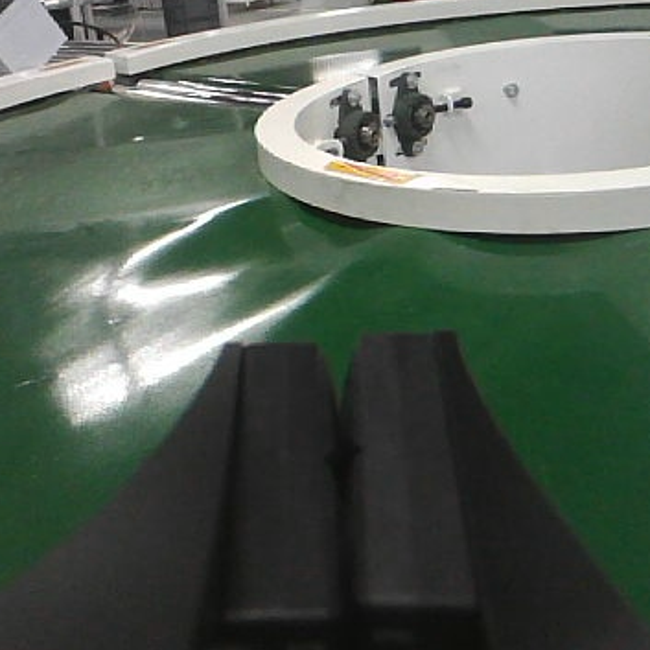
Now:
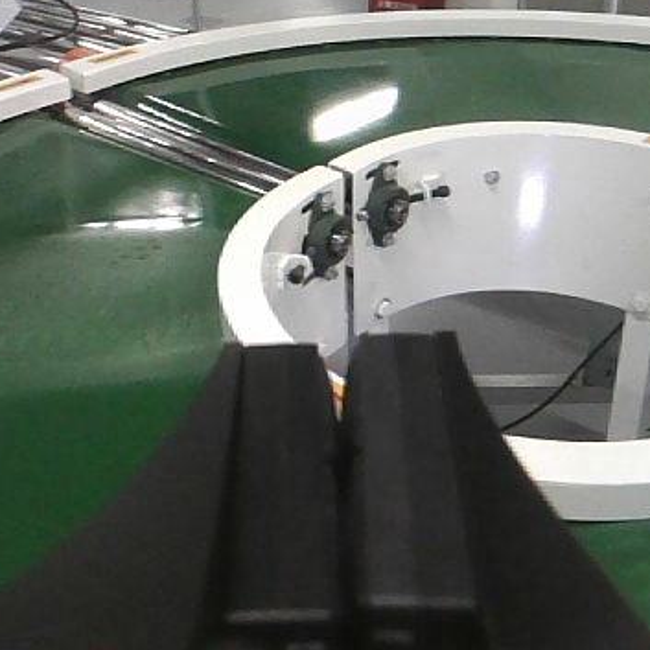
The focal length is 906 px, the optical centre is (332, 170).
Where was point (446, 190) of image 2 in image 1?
[469, 101]
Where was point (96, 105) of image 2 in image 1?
[140, 83]
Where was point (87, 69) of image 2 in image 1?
[130, 53]
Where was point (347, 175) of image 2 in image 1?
[371, 79]
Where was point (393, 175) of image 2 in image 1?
[416, 84]
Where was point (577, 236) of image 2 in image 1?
[599, 140]
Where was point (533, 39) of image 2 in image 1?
[545, 11]
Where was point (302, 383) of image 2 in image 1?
on the gripper
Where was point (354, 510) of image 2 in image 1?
on the gripper
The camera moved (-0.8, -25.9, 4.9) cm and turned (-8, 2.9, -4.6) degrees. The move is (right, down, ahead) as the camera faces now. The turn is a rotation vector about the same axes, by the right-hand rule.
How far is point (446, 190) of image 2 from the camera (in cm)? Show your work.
In image 1: (469, 101)
Lens distortion: small
Without the rotation = (469, 101) rotated by (8, -2.9, 4.6) degrees = (435, -18)
Shift in y = -18 - 190 = -208 px
Pixels from centre = -18 - 170 = -188 px
Depth = (focal length * move down - pixels from centre * move ahead) / shift = (906 * (-25.9) - (-188) * 4.9) / (-208) = (-23465.4 - (-921.2)) / (-208) = -22544.2 / (-208) = 108.4 cm
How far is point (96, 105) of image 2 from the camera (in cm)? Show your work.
In image 1: (140, 83)
Lens distortion: small
Without the rotation = (140, 83) rotated by (8, -2.9, 4.6) degrees = (99, -67)
Shift in y = -67 - 105 = -172 px
Pixels from centre = -67 - 170 = -237 px
Depth = (focal length * move down - pixels from centre * move ahead) / shift = (906 * (-25.9) - (-237) * 4.9) / (-172) = (-23465.4 - (-1161.3)) / (-172) = -22304.1 / (-172) = 129.7 cm
